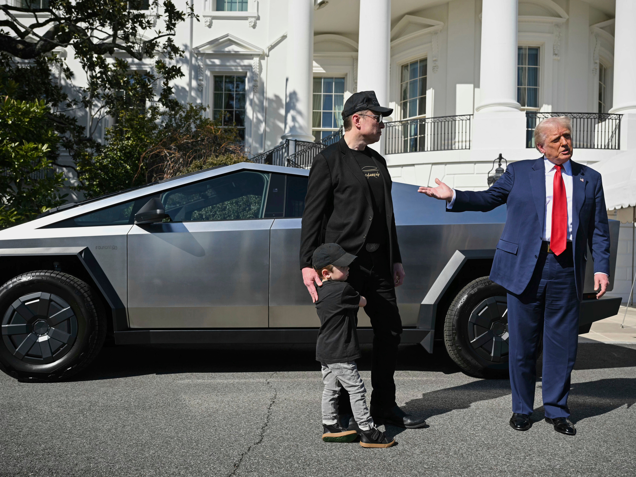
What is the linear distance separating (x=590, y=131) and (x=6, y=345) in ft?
45.4

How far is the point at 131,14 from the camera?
12.5 m

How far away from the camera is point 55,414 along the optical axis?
3.42 m

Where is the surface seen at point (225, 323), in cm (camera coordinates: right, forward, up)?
(-67, 414, -62)

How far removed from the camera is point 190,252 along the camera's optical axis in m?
4.09

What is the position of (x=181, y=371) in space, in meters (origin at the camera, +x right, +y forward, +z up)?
(-1.09, 4.58, -1.07)

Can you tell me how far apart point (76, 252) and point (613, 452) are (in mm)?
3563

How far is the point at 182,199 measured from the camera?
4.31 metres

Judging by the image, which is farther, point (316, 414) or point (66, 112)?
point (66, 112)

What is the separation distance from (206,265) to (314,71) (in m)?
15.4

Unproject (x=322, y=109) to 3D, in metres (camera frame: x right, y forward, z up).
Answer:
(0.14, 18.64, 4.18)

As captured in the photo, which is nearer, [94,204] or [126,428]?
[126,428]

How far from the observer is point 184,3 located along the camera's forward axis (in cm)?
1753

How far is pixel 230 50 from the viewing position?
17.8 metres

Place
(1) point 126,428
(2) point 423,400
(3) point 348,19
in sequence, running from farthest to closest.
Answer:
1. (3) point 348,19
2. (2) point 423,400
3. (1) point 126,428

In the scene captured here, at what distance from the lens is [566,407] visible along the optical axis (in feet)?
10.9

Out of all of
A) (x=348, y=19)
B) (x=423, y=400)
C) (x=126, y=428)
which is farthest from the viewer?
(x=348, y=19)

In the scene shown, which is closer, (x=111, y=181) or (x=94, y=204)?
(x=94, y=204)

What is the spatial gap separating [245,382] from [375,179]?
78.1 inches

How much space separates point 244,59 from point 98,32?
463 cm

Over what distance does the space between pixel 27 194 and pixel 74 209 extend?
3.93m

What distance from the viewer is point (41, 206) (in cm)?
786

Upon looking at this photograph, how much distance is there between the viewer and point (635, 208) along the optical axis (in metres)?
9.28
